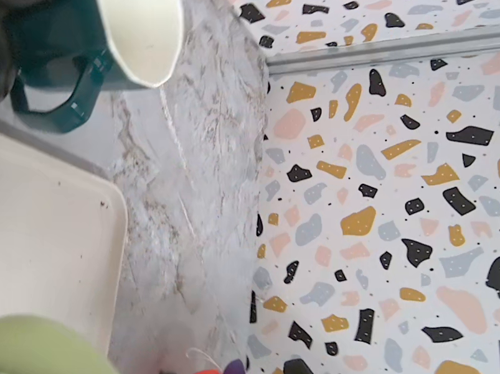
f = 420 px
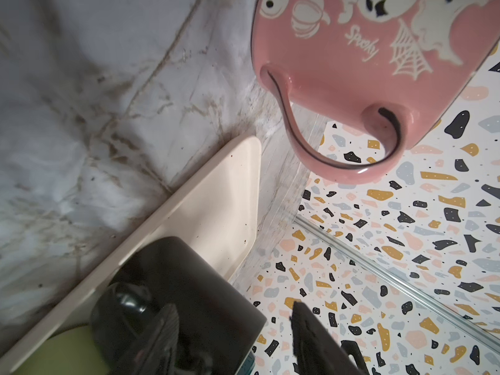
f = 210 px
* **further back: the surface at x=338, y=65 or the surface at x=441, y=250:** the surface at x=441, y=250
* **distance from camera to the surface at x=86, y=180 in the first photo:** 13 inches
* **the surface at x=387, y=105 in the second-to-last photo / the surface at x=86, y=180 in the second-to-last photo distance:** 25 inches
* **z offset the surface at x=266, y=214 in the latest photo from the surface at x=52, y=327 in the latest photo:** 13 inches
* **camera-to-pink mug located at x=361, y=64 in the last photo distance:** 5 inches
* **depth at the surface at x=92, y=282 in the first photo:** 14 inches
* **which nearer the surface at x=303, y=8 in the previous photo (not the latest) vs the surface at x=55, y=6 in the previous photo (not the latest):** the surface at x=55, y=6 in the previous photo (not the latest)
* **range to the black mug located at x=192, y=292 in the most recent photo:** 5 inches
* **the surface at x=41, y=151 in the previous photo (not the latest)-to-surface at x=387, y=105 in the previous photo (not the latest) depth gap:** 22 inches
